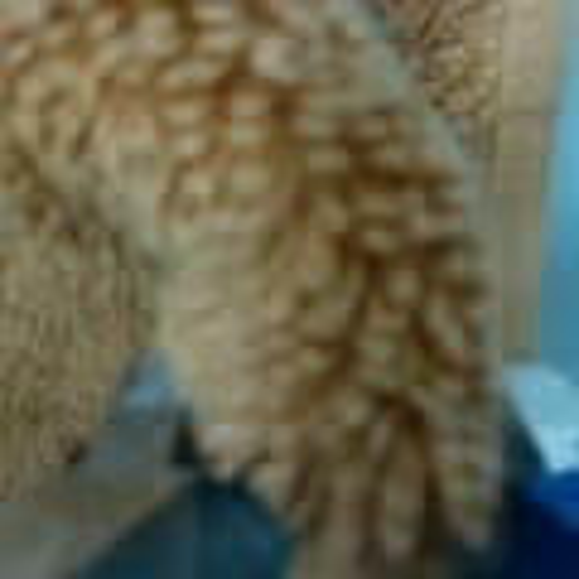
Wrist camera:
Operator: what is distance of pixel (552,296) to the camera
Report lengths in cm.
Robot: Roughly 11.8 cm
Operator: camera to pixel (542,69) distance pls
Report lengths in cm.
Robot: Roughly 8.9 cm
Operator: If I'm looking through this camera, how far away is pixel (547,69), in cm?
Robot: Roughly 8.9 cm
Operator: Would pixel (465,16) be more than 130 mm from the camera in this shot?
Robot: No
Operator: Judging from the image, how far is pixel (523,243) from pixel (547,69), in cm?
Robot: Roughly 2.3 cm
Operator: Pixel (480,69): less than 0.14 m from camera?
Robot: Yes
